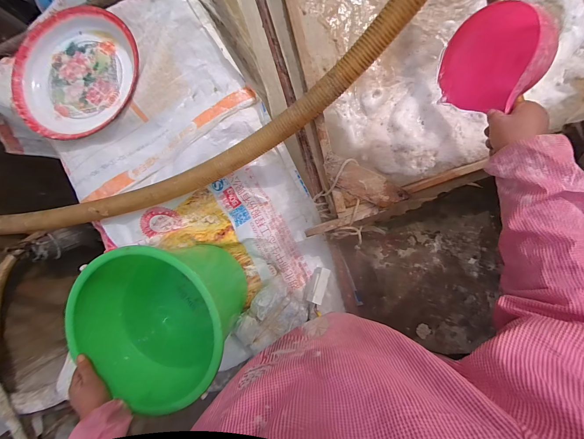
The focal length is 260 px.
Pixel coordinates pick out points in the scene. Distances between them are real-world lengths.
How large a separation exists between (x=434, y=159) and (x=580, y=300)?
45.2 centimetres

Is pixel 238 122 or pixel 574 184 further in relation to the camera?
pixel 238 122

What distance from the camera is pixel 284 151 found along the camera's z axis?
2.293 feet

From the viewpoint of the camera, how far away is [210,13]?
755 millimetres

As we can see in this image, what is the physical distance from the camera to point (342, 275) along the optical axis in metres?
0.671

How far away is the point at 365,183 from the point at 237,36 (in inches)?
31.12

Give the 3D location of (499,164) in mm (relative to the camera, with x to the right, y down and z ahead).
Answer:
(280, -74, 352)

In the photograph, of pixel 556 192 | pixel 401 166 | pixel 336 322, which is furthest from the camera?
pixel 401 166

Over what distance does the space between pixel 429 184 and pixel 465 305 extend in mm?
313

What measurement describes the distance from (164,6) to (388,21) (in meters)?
0.601

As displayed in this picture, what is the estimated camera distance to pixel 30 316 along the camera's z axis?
1.228 metres

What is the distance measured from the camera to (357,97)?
26.66 inches

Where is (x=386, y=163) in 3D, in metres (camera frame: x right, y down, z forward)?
(0.243, -0.143, 0.670)

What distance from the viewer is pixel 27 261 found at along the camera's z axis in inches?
48.61

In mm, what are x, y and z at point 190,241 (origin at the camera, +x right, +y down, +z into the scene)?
(-283, 62, 730)

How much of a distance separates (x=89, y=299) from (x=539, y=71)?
0.882 m

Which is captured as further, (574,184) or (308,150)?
(308,150)

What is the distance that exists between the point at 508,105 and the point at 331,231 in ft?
1.273

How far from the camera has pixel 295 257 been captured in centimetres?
71.9

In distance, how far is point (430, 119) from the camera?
0.668 m

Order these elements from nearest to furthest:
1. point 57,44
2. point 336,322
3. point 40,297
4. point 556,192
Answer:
point 556,192
point 336,322
point 57,44
point 40,297

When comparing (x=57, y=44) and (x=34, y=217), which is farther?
(x=57, y=44)

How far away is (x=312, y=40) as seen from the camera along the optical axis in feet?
2.128
